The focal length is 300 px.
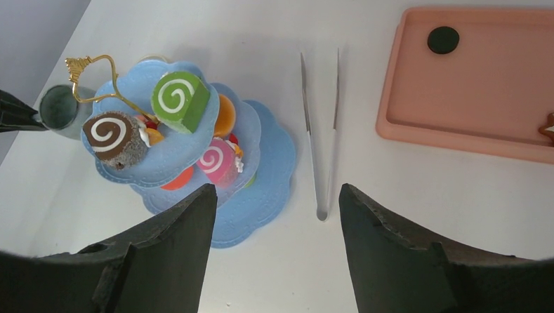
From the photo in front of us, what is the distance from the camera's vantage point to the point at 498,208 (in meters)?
0.414

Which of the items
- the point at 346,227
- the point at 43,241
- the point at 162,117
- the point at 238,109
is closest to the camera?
the point at 346,227

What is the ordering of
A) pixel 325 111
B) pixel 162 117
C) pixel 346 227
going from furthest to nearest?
pixel 325 111, pixel 162 117, pixel 346 227

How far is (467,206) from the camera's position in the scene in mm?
423

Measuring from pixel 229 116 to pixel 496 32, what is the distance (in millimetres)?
446

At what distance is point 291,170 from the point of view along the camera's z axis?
1.591 feet

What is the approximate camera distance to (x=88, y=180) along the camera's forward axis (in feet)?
1.919

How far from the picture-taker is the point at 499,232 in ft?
1.329

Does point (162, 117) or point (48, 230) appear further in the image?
point (48, 230)

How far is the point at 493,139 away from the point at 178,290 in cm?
46.3

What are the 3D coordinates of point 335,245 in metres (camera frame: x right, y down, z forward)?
(0.087, 0.133, 0.448)

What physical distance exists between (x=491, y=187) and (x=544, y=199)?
6.4 centimetres

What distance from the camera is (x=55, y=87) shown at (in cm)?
50.8

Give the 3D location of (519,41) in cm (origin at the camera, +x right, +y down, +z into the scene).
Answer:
(37.9, -17.9, 46.2)

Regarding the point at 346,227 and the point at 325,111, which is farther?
the point at 325,111

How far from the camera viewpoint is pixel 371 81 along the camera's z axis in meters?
0.512

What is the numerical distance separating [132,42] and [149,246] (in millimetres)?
712

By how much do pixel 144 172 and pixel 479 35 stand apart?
536 millimetres

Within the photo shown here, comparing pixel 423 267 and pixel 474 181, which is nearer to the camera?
pixel 423 267

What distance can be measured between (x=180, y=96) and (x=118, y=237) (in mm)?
244

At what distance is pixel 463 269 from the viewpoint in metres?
0.050

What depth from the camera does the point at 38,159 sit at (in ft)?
2.064

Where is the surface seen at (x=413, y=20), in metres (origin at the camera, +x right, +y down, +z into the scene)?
(0.232, -0.231, 0.506)
